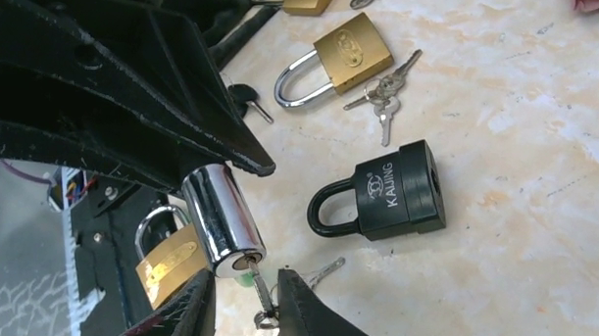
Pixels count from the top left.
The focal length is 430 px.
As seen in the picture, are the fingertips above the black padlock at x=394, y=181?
nope
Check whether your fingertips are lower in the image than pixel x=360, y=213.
yep
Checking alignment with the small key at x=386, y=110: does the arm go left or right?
right
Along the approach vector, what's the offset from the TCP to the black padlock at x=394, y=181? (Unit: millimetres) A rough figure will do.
104
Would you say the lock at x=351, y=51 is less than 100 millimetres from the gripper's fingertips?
nope
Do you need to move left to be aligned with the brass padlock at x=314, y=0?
nope
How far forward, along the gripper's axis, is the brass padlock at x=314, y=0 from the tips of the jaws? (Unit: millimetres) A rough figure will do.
345
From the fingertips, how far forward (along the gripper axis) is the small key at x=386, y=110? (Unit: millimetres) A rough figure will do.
186
